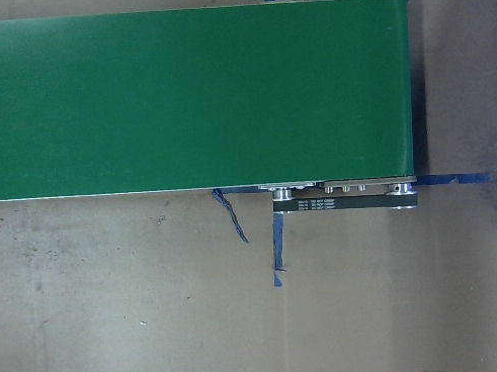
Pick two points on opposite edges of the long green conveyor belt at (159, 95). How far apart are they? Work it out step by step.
Actual span ≈ 14.8 cm
Endpoints: (154, 11), (165, 189)
Apparent span = √((165 - 154)² + (189 - 11)²) = 178 px
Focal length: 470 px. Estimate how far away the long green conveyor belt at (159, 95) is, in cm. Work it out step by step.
Distance = focal length × actual span / apparent span = 470 × 14.8 / 178 = 39.1 cm
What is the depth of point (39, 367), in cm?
48.4
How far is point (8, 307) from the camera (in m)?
0.479
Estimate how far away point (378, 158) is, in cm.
39.7
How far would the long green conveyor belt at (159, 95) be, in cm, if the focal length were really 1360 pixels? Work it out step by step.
Distance = focal length × actual span / apparent span = 1360 × 14.8 / 178 = 113.1 cm
